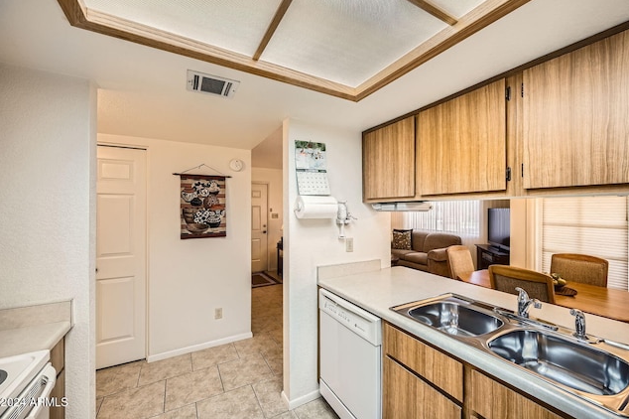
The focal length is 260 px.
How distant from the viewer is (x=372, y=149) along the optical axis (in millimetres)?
2189

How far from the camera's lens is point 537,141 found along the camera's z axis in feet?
3.90

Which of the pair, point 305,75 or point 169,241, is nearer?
point 305,75

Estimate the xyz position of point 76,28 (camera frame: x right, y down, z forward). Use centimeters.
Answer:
(-91, -69, 99)

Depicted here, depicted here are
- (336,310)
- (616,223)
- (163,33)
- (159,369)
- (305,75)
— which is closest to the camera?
(163,33)

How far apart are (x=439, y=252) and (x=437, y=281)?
9.48 ft

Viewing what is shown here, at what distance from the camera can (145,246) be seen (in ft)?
8.28

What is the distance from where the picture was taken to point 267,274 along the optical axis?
571 centimetres

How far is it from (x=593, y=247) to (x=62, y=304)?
485 centimetres

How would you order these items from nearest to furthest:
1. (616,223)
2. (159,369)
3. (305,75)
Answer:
(305,75)
(159,369)
(616,223)

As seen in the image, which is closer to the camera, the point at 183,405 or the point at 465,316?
the point at 465,316

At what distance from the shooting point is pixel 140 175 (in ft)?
8.19

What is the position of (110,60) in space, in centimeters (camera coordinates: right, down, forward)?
(-94, -69, 120)

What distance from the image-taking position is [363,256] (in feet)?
7.43

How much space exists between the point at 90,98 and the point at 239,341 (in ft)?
8.37

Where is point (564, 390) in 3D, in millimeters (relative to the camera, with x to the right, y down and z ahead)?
(744, 540, 768)

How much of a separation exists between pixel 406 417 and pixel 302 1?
1897 mm

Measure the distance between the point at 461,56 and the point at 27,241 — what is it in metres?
2.21

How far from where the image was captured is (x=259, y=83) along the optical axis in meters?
1.43

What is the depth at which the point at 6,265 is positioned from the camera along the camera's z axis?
3.97 ft

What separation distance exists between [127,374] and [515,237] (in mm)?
4805

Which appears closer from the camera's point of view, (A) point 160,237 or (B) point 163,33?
(B) point 163,33

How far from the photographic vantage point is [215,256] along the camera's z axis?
2792 millimetres
